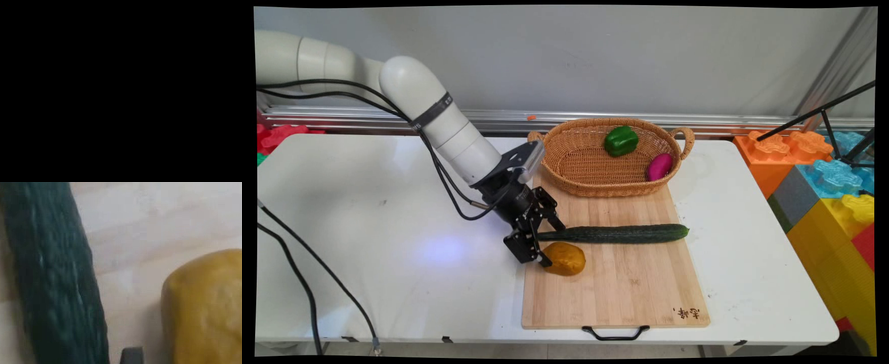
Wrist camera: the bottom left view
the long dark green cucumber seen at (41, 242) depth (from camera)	24 cm
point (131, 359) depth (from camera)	17 cm
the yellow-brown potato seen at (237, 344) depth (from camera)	21 cm
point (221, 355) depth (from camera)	21 cm
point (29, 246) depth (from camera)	24 cm
